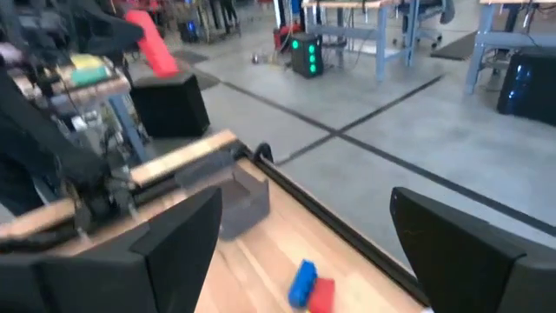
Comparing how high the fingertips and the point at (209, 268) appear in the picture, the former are higher.
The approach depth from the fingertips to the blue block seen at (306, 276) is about 23.5 cm.
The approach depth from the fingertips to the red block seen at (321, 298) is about 21.0 cm.
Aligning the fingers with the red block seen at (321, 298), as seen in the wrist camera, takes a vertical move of 28.3 cm down.
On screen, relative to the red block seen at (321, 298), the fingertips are higher.
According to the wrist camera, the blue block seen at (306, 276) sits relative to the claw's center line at 26.7 cm down.
